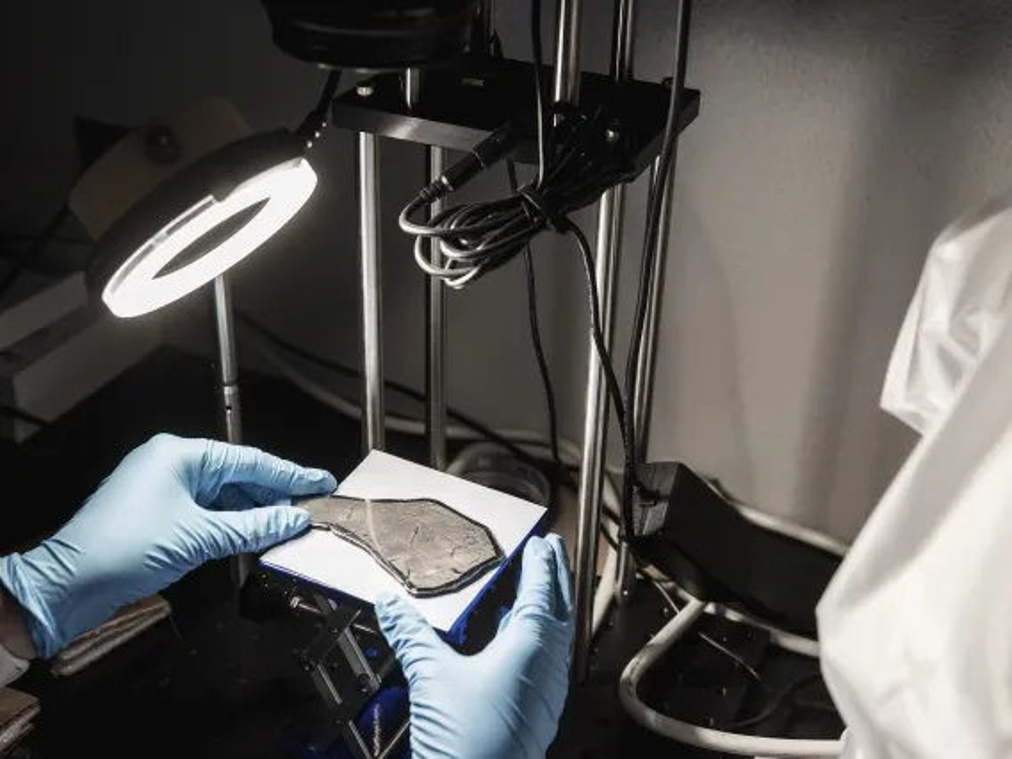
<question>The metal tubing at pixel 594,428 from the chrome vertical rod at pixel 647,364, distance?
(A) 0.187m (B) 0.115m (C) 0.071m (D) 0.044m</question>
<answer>(B) 0.115m</answer>
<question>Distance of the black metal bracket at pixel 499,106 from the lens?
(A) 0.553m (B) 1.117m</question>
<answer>(B) 1.117m</answer>
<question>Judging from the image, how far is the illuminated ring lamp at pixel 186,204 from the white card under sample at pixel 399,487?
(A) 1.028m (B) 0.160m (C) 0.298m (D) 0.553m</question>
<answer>(C) 0.298m</answer>
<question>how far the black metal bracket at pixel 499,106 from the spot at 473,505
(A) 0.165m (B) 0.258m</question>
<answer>(B) 0.258m</answer>
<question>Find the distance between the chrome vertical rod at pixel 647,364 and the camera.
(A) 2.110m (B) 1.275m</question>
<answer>(B) 1.275m</answer>
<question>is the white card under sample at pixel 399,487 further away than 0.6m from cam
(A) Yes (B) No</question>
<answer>(A) Yes</answer>
